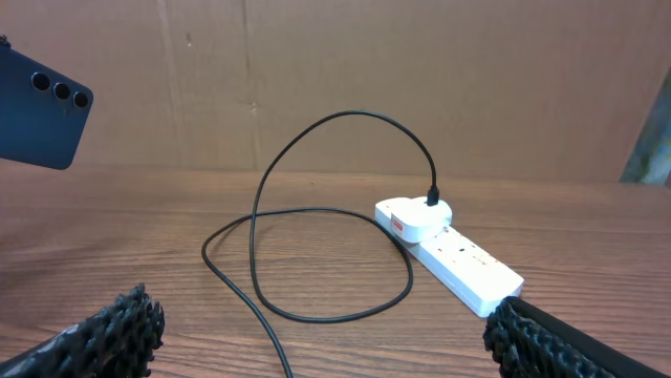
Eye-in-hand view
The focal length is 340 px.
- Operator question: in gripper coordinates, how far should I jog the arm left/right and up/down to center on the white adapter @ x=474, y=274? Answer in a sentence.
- It's 5.7 in to the right and 6.1 in down in the gripper's frame.
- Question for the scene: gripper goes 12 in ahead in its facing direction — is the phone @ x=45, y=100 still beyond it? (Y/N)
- N
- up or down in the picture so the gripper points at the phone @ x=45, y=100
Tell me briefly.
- The gripper should go up.
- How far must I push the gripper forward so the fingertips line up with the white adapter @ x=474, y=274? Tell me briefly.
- Around 8.2 in to go.
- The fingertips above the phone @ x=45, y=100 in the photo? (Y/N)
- N.
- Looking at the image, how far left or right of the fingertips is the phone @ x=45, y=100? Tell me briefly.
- I'd say 8.7 in to the left.
